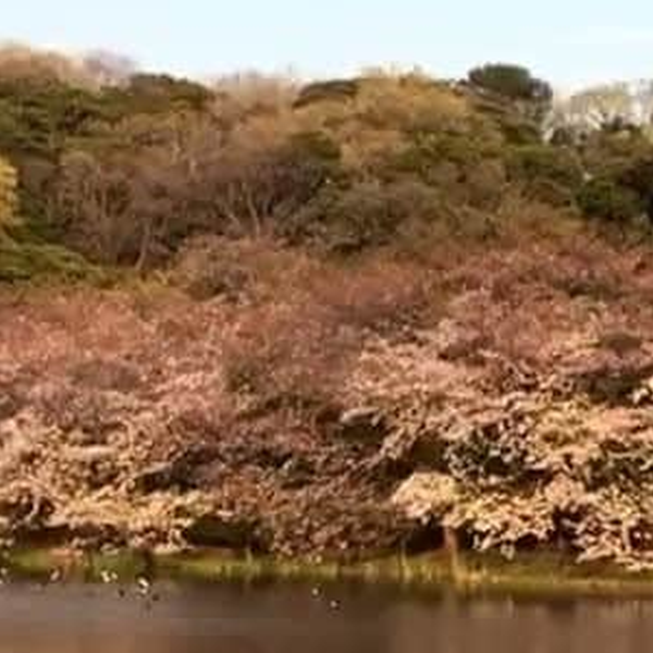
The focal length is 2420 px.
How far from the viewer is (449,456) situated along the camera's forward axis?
4158 centimetres

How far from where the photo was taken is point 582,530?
4120 cm

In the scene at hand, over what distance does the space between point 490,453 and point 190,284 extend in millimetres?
16476

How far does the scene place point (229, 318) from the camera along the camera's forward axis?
156 feet

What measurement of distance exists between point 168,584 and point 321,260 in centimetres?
1703

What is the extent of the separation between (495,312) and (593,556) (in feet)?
16.2

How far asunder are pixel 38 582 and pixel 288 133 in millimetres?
37022

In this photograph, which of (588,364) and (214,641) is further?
(588,364)

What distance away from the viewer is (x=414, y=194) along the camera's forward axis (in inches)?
2538

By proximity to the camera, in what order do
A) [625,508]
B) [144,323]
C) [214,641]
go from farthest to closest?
[144,323] > [625,508] > [214,641]

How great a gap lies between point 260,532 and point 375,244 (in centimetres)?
2010

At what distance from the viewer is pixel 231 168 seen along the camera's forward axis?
7290 centimetres

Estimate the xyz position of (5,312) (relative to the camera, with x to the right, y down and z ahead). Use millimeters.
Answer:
(-6943, -307, 52955)

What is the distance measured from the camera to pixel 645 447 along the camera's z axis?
40.4 m

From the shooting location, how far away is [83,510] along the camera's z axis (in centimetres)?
4455

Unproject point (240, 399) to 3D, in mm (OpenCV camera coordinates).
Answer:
(-1544, 1314, 43789)

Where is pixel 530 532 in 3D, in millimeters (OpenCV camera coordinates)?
(3490, 3531, 41437)

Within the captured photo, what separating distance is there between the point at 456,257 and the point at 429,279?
1960 millimetres

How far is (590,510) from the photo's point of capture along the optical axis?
40940mm

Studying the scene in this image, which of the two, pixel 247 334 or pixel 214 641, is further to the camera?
pixel 247 334

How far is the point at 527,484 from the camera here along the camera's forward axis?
41.7 metres

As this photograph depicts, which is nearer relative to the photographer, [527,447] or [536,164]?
[527,447]

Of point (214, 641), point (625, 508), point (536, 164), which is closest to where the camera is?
point (214, 641)
